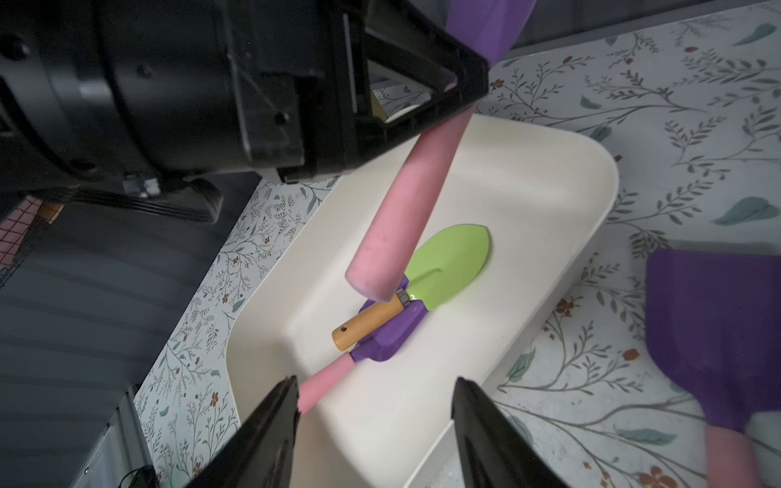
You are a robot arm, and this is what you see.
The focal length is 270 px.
What's the left-right separation from the fingertips to the green shovel located at <452, 262> in inches? Close to 3.0 in to the right.
whats the distance gripper tips -> the square purple shovel located at <384, 337>
In inches, please. 7.4 in, roughly.
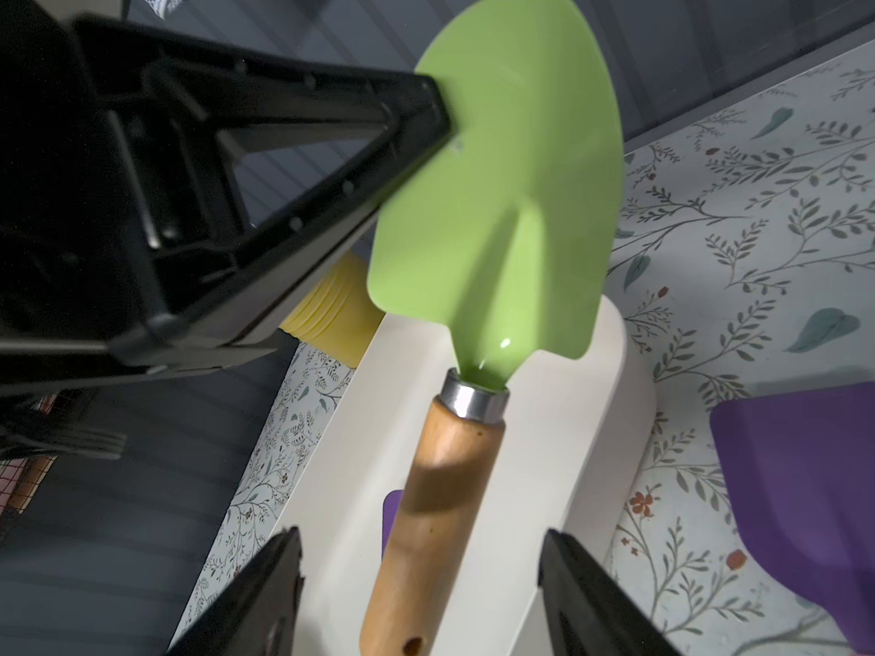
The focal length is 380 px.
What's the left-right separation from the fingertips to the green shovel located at <499, 196> in inches? Close to 0.7 in to the right.
